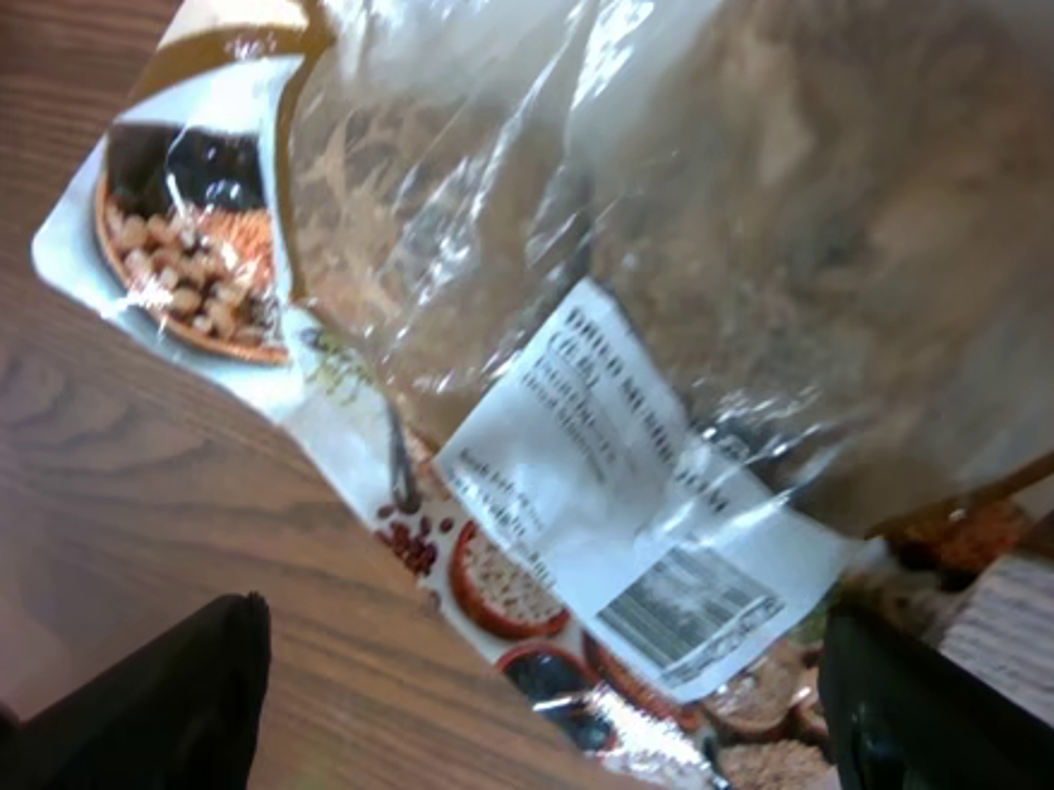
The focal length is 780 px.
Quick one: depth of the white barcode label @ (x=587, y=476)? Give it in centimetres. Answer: 9.9 cm
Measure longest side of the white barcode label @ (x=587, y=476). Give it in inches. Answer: 1.8 in
